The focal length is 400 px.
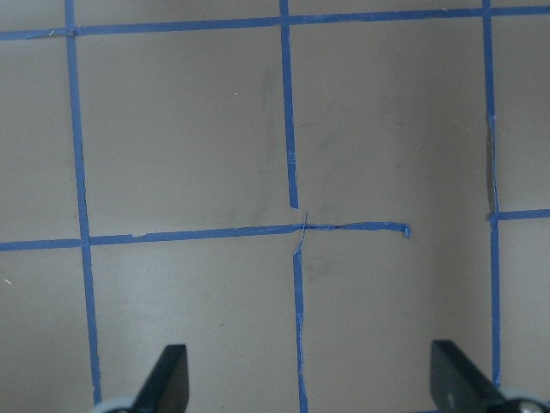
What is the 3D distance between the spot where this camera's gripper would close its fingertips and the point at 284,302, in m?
0.318

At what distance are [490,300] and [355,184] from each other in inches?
8.54

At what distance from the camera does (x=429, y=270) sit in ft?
1.563

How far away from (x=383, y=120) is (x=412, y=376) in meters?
0.309

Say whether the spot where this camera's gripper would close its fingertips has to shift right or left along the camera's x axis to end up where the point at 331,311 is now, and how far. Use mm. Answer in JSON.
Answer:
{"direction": "right", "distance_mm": 53}

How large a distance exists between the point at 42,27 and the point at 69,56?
43mm

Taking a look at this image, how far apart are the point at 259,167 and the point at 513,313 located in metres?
0.355

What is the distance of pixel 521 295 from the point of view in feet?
1.579

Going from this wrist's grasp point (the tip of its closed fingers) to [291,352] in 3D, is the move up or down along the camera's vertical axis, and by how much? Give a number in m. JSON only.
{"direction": "down", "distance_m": 0.115}

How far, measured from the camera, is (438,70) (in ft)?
1.518

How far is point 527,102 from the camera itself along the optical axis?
46.8 cm

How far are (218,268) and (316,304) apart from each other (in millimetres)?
124

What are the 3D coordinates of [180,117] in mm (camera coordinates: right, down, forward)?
(-109, -104, 458)

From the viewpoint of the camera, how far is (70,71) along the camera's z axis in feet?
1.481

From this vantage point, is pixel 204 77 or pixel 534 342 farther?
pixel 534 342

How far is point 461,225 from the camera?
1.556ft

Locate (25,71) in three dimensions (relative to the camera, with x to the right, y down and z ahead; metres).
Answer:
(-0.284, -0.154, 0.450)

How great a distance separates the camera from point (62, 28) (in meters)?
0.448

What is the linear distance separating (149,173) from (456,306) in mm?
398

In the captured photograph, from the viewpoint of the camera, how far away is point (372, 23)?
45.7 centimetres

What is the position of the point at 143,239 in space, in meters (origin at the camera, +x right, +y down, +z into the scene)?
(-0.154, 0.037, 0.465)

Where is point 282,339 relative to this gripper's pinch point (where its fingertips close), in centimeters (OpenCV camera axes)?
(-0.5, 9.9, 31.6)

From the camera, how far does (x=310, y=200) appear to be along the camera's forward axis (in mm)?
468

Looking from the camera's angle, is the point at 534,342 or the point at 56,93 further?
the point at 534,342
